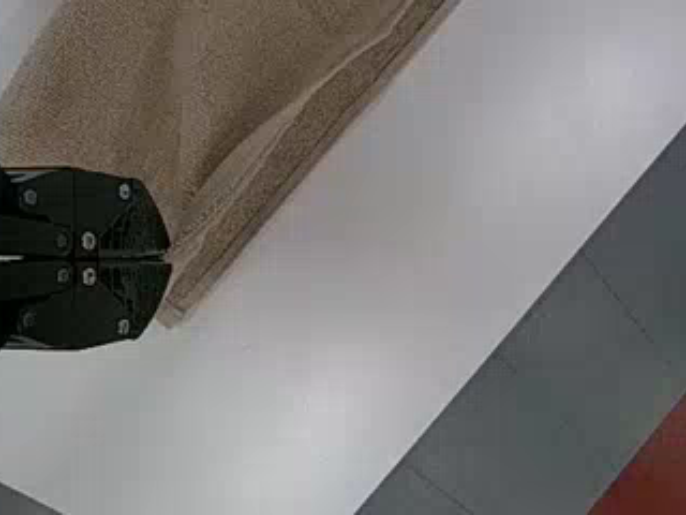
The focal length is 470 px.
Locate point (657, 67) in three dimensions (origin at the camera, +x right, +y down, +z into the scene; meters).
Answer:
(0.245, -0.149, 0.370)

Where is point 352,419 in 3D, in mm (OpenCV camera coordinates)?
(7, 120, 346)

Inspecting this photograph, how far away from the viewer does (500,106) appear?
333mm

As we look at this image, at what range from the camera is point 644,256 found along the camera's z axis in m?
1.512

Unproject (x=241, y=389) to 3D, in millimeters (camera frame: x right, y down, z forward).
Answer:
(-70, 90, 314)

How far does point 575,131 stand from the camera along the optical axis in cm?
35.7

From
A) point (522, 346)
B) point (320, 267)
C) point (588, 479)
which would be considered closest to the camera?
point (320, 267)

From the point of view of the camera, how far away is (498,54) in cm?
32.4

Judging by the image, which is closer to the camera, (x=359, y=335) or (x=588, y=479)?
(x=359, y=335)

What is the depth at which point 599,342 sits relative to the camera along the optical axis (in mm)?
1530

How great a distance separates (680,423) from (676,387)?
0.167 m

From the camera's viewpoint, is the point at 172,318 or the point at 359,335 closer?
the point at 172,318

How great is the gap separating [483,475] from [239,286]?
4.801 feet

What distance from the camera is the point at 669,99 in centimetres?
38.0

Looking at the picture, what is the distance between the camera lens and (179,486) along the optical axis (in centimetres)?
31.4

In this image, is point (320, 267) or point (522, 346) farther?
point (522, 346)

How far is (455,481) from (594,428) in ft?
1.783

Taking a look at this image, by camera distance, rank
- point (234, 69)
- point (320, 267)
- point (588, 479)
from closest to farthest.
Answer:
1. point (234, 69)
2. point (320, 267)
3. point (588, 479)

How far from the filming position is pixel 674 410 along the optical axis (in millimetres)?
1729

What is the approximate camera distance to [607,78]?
14.05 inches

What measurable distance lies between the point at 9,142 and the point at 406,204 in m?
0.237

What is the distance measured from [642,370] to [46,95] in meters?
1.882

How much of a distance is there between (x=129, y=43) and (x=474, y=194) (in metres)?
0.241
